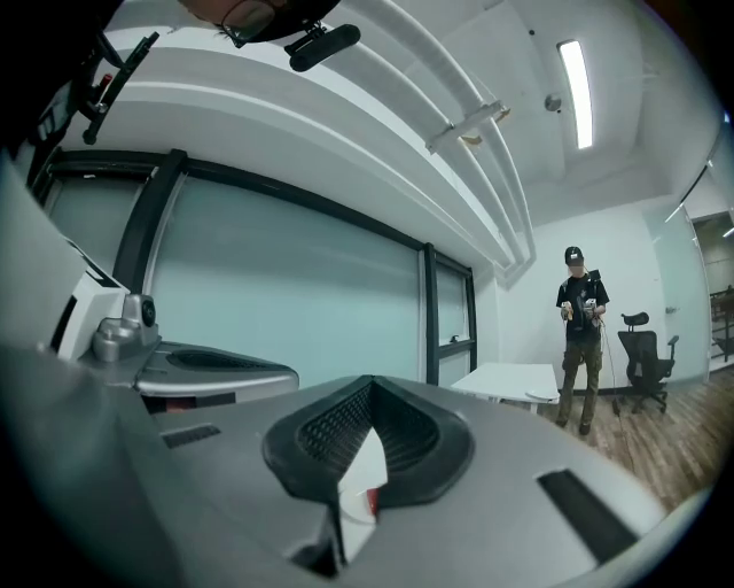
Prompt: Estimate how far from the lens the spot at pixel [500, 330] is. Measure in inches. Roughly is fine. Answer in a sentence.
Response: The spot at pixel [500, 330] appears at a camera distance of 64in.

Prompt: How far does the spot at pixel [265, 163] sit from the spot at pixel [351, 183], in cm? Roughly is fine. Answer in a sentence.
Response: A string stretched from the spot at pixel [351, 183] to the spot at pixel [265, 163] would measure 40cm.

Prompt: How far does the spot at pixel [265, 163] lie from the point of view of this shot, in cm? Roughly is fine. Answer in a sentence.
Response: From the lens, the spot at pixel [265, 163] is about 58cm away.

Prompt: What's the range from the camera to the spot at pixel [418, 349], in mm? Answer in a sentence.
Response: The spot at pixel [418, 349] has a depth from the camera of 1267mm.

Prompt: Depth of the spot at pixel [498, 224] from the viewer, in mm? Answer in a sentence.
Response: The spot at pixel [498, 224] is at a depth of 1316mm.

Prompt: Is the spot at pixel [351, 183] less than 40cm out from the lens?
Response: No.

